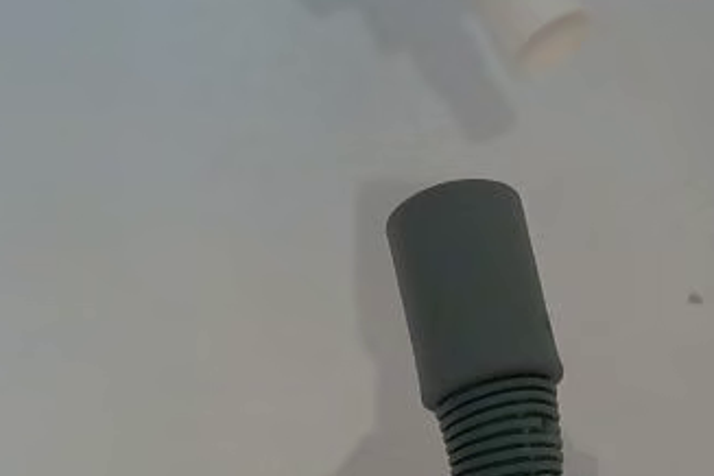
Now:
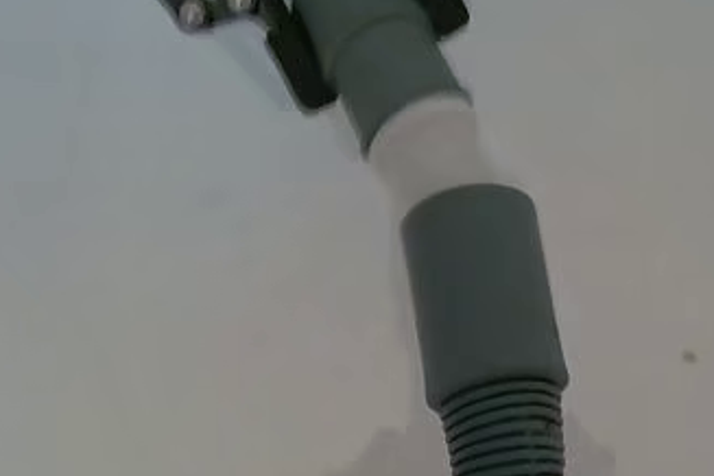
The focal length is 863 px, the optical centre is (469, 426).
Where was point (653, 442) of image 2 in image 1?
[662, 372]
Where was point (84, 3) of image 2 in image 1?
out of view
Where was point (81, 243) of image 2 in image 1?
[107, 167]
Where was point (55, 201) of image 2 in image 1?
[80, 126]
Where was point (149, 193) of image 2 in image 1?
[172, 119]
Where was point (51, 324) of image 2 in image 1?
[78, 245]
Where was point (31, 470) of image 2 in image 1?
[62, 385]
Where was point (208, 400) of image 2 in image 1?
[233, 320]
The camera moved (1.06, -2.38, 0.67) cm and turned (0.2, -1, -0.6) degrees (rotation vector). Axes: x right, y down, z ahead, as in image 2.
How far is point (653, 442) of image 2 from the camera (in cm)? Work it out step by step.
In image 1: (662, 372)
Lens distortion: small
Without the rotation = (662, 372) rotated by (-0.2, 1, 0.6) degrees = (678, 377)
Shift in y = 377 - 442 = -65 px
Pixels from centre = 377 - 426 = -49 px
Depth = (focal length * move down - pixels from centre * move ahead) / shift = (863 * (-2.38) - (-49) * 0.67) / (-65) = (-2053.94 - (-32.83)) / (-65) = -2021.11 / (-65) = 31.1 cm
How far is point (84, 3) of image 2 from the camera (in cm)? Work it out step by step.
In image 1: out of view, so can't triangulate
Depth by eye: about 25.9 cm
